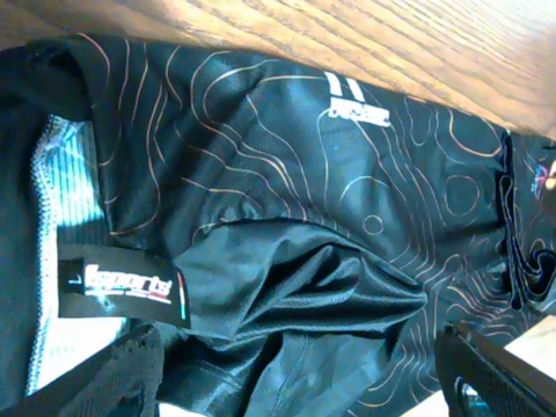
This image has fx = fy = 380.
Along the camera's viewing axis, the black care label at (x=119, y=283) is 13.4 cm out.
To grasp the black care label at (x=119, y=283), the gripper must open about 2.4 cm.
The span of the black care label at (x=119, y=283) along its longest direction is 4.4 cm.
